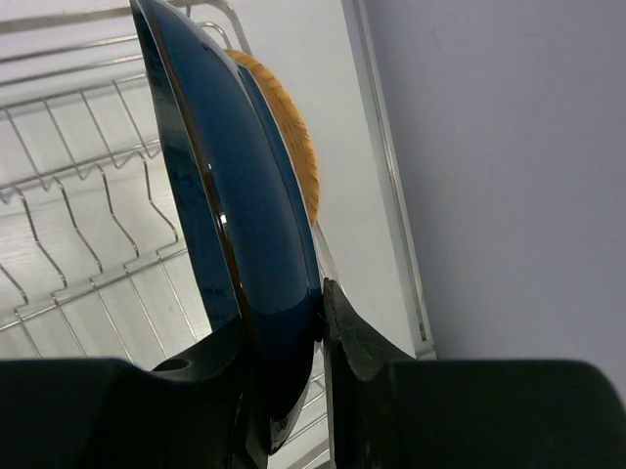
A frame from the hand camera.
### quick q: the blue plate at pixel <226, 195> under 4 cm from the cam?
no

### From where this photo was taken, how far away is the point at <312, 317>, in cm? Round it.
12 cm

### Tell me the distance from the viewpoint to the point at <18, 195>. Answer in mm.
341 mm

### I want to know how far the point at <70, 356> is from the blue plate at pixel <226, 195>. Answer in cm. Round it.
35 cm

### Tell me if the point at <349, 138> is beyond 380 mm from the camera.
yes

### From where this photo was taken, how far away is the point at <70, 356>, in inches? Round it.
14 in

